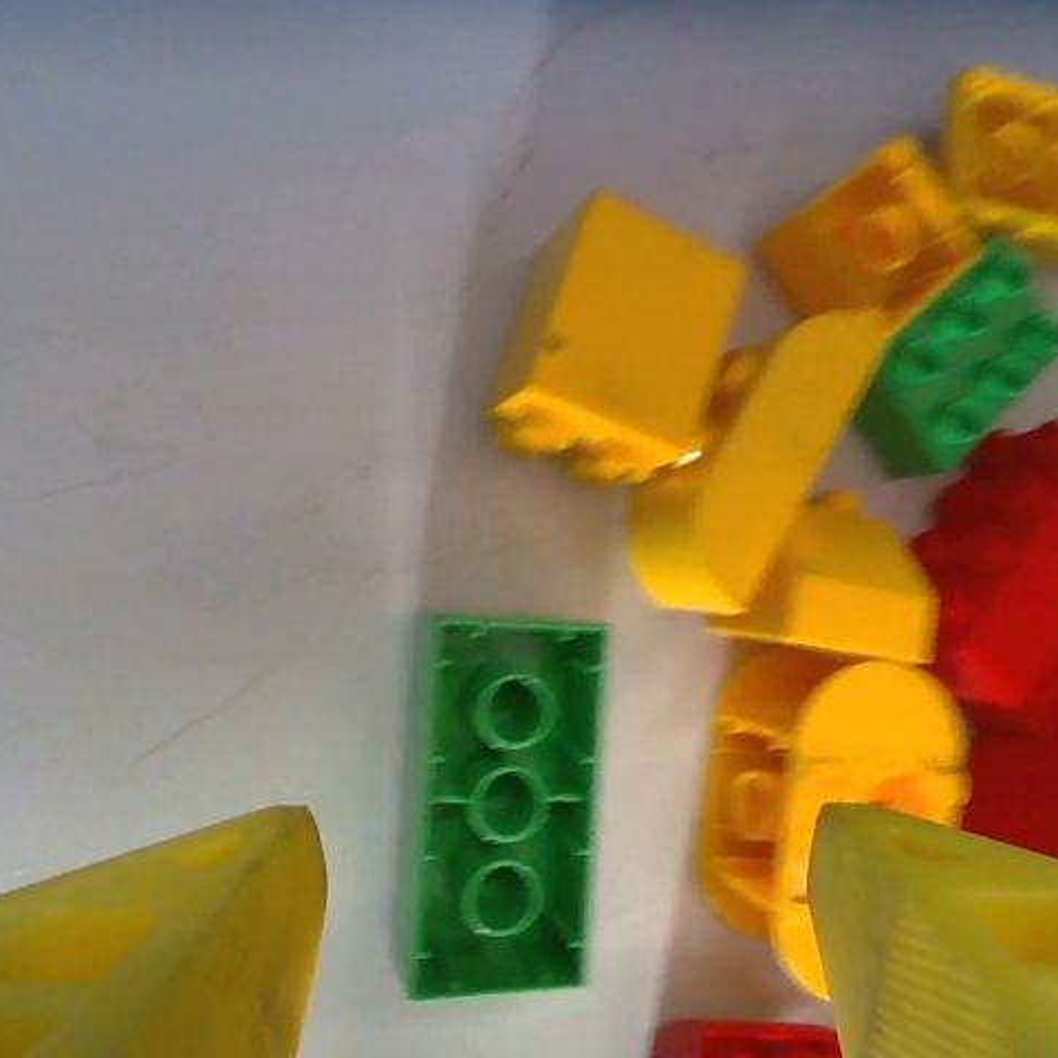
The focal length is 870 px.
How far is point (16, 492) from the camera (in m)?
0.145
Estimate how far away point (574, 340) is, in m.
0.145
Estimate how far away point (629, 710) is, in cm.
17.9
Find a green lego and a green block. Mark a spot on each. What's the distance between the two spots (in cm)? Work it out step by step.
Green lego: pixel (955, 369), depth ≈ 18.5 cm
Green block: pixel (494, 898), depth ≈ 15.3 cm
Gap across the image ≈ 13.9 cm
Depth gap = 18.5 − 15.3 = 3.2 cm
Distance = √(gap across the image² + depth gap²) = √(13.9² + 3.2²) = 14.3 cm
